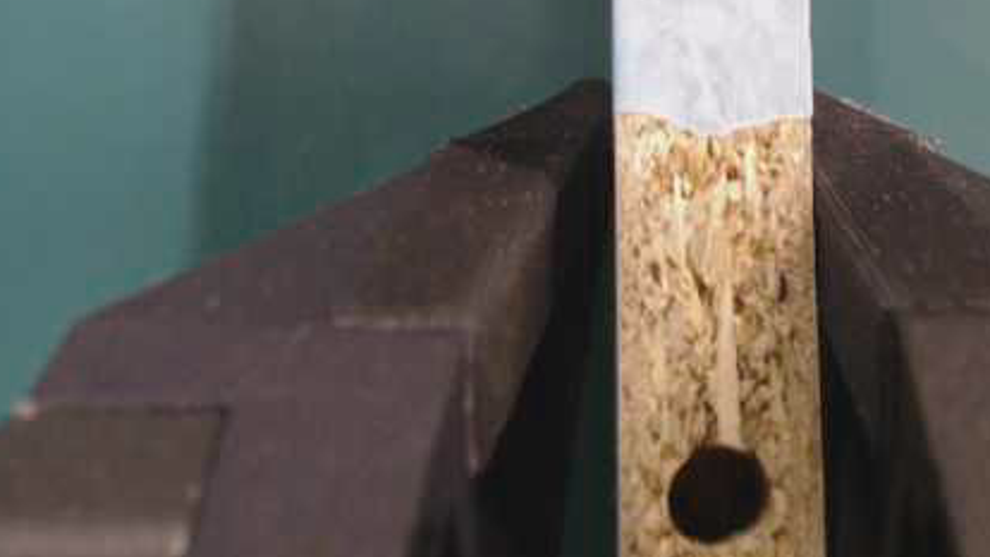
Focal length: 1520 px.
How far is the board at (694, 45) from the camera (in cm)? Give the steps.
Actual size ≈ 1.6 cm
Endpoints: (613, 46), (809, 44)
Size in the image = √((809 − 613)² + (46 − 44)²) = 196 px
Distance = focal length × actual size / size in the image = 1520 × 1.6 / 196 = 12.4 cm
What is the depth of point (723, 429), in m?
0.119
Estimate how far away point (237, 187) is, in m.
0.161
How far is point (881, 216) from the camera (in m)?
0.107
